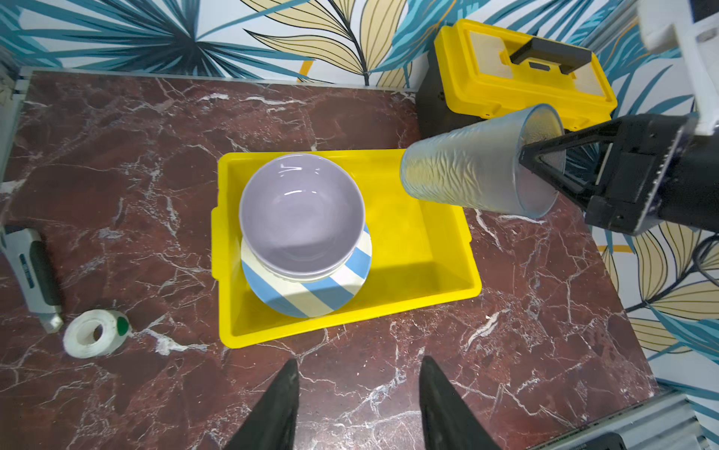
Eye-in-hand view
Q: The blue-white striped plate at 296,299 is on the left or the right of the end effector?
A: left
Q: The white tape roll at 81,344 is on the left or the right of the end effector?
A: left
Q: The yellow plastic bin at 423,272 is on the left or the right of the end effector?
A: right
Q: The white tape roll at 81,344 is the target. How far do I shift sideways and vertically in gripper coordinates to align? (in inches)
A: left: 13.6in, down: 7.0in
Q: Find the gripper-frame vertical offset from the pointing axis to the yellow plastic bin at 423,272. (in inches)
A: down: 7.9in
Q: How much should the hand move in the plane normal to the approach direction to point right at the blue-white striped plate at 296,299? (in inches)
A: left: 3.6in, down: 6.8in
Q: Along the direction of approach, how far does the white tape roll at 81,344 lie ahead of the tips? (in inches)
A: 6.4in
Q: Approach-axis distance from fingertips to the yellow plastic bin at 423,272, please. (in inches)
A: 12.6in
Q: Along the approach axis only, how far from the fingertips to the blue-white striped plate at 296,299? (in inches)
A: 9.0in
